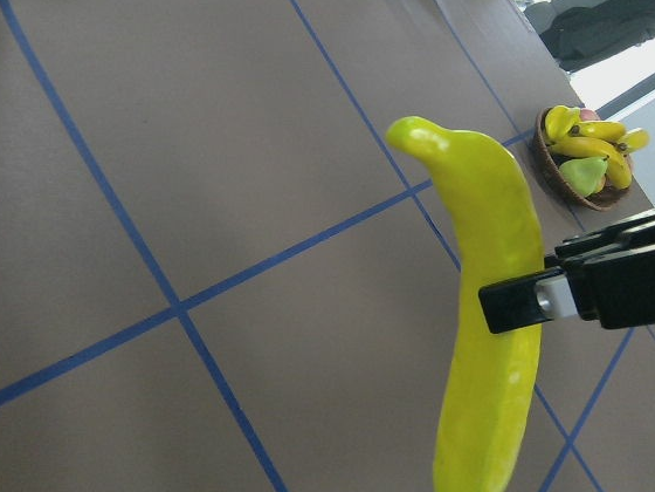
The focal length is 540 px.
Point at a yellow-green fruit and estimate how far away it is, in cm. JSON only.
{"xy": [477, 177], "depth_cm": 25.2}
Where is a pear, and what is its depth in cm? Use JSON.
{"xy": [584, 173], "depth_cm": 98.5}
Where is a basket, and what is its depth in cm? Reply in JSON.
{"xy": [607, 197], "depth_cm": 106.7}
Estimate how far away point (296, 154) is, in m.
0.656
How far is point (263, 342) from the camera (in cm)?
51.8
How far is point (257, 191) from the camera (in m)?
0.595
